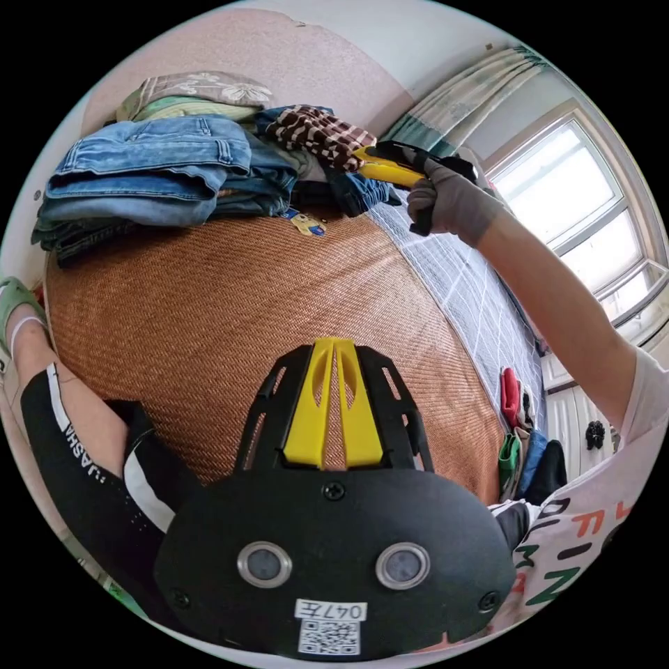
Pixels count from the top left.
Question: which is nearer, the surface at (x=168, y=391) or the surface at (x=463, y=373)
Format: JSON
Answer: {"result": "surface at (x=168, y=391)"}

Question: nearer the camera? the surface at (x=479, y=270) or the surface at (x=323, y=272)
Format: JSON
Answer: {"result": "surface at (x=323, y=272)"}

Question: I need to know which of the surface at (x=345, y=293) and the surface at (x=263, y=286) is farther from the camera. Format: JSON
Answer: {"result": "surface at (x=345, y=293)"}

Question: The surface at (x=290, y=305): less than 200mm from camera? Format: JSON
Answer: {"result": false}

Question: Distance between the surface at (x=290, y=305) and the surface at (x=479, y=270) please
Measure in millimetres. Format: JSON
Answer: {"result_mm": 1620}

